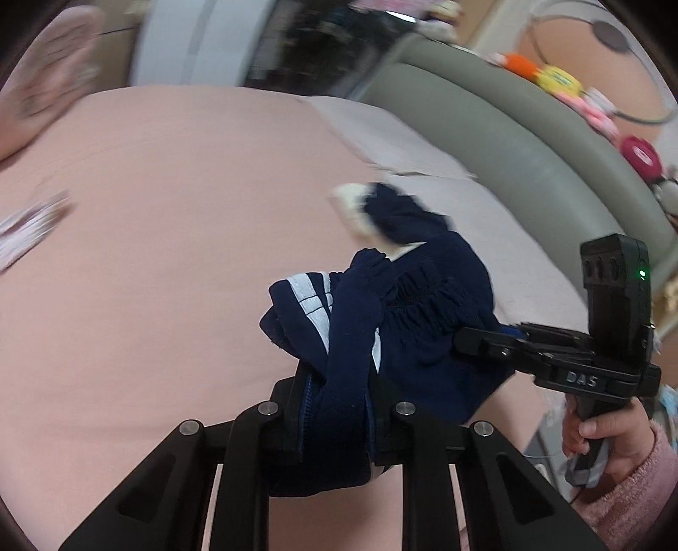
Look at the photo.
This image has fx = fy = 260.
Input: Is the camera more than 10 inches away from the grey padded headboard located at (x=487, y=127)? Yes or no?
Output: Yes
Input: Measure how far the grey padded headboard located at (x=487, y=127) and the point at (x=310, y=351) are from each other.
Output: I get 42.9 inches.
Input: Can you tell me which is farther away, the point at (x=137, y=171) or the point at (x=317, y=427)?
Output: The point at (x=137, y=171) lies farther out.
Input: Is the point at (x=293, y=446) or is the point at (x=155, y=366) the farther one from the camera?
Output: My answer is the point at (x=155, y=366).
